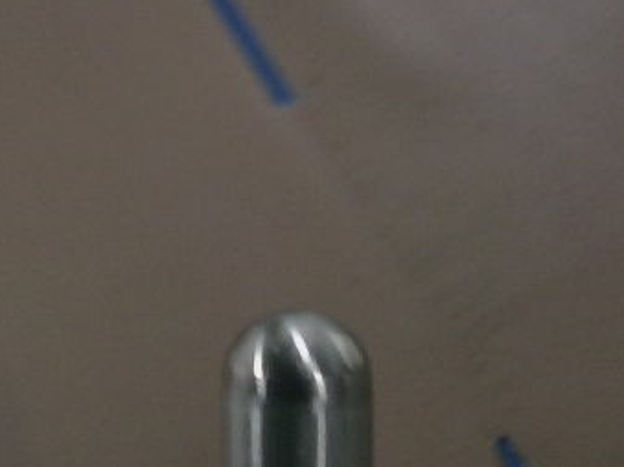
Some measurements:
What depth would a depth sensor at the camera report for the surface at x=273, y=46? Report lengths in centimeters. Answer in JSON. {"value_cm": 41.0}
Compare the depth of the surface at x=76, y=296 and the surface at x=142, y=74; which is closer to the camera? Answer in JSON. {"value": "surface at x=76, y=296"}
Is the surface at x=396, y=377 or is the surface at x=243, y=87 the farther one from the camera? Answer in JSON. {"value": "surface at x=243, y=87"}
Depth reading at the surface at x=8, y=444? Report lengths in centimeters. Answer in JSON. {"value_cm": 32.7}
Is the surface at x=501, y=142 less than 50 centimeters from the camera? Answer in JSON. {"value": true}
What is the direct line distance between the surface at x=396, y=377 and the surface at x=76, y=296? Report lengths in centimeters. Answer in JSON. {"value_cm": 14.0}
